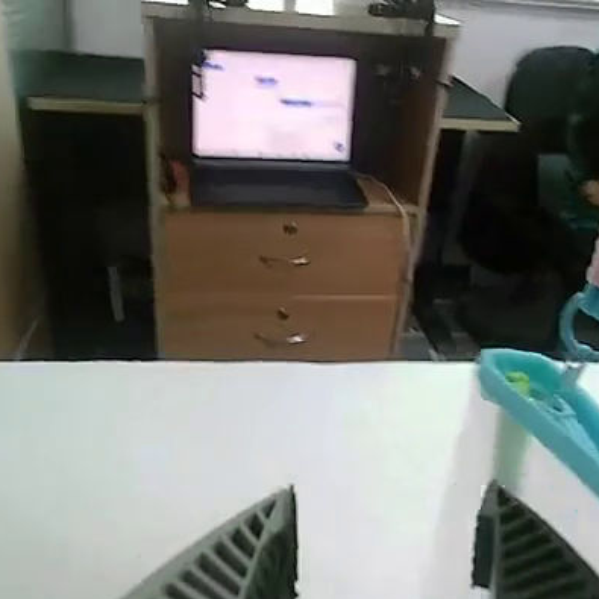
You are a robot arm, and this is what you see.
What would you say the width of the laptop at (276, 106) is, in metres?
0.326
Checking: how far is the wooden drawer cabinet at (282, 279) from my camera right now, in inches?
54.0
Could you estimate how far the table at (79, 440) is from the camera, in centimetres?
49.4
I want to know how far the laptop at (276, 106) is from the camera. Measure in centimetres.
139.9
